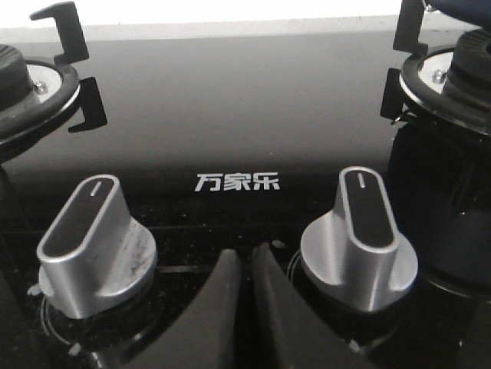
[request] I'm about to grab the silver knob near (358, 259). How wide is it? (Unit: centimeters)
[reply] 3.8 centimeters.
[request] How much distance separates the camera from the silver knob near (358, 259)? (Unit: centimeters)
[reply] 12.3 centimeters.
